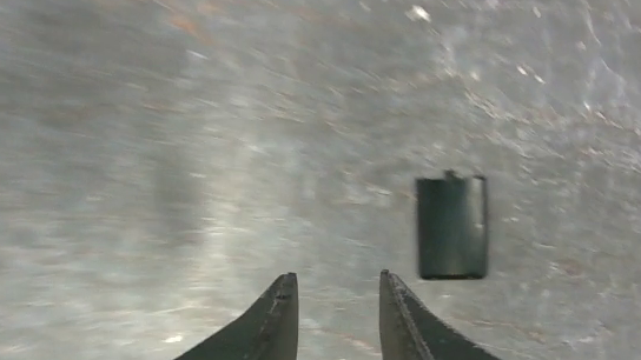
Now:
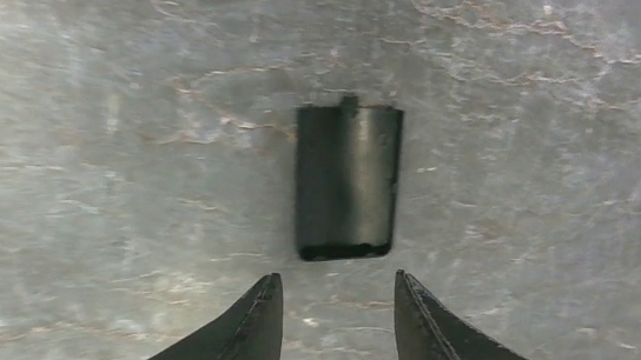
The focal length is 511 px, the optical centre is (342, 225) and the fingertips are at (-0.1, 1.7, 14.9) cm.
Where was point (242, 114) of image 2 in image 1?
[382, 185]
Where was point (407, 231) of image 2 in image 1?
[499, 265]
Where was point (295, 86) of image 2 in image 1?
[414, 167]
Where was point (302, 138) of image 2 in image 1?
[419, 199]
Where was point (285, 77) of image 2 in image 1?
[407, 162]
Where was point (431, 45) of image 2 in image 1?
[503, 136]
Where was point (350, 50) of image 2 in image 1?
[448, 144]
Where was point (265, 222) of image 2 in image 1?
[397, 255]
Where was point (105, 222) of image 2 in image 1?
[301, 252]
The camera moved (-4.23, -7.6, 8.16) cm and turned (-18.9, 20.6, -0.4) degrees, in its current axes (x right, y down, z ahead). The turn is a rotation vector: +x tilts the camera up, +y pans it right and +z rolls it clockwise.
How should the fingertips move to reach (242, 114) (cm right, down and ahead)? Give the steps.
Match in image 1: (382, 185)
Lens distortion: small
Corrected for the turn = (382, 185) rotated by (18.9, -20.6, 0.4) degrees = (189, -4)
Disparity in y = -4 - 114 = -118 px
Pixels from centre = -4 - 225 = -229 px
Depth = (focal length × move down - pixels from centre × move ahead) / disparity = (511 × (-7.6) - (-229) × 8.16) / (-118) = (-3883.6 - (-1868.64)) / (-118) = -2014.96 / (-118) = 17.1 cm
Right of the camera = (x - centre x) × depth / focal length = (242 - 342) × 17.1 / 511 = -3.3 cm
Down from the camera = (y - centre y) × depth / focal length = (114 - 225) × 17.1 / 511 = -3.7 cm
Offset = (right, down, depth) - fingertips = (-3.3, -3.7, 17.1) - (-0.1, 1.7, 14.9) = (-3.2, -5.4, 2.2) cm
Between the fingers? no
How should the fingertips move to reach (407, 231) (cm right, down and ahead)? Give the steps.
Match in image 1: (499, 265)
Lens distortion: small
Corrected for the turn = (499, 265) rotated by (18.9, -20.6, 0.4) degrees = (311, 94)
Disparity in y = 94 - 231 = -137 px
Pixels from centre = 94 - 225 = -131 px
Depth = (focal length × move down - pixels from centre × move ahead) / disparity = (511 × (-7.6) - (-131) × 8.16) / (-137) = (-3883.6 - (-1068.96)) / (-137) = -2814.64 / (-137) = 20.5 cm
Right of the camera = (x - centre x) × depth / focal length = (407 - 342) × 20.5 / 511 = 2.6 cm
Down from the camera = (y - centre y) × depth / focal length = (231 - 225) × 20.5 / 511 = 0.2 cm
Offset = (right, down, depth) - fingertips = (2.6, 0.2, 20.5) - (-0.1, 1.7, 14.9) = (2.7, -1.5, 5.6) cm
Between the fingers? no
